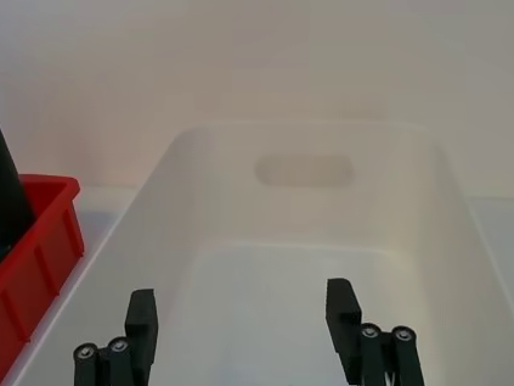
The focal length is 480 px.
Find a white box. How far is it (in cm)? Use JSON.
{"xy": [252, 212], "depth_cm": 40.3}
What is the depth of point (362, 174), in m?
0.368
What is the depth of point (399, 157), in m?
0.352
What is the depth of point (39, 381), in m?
0.199
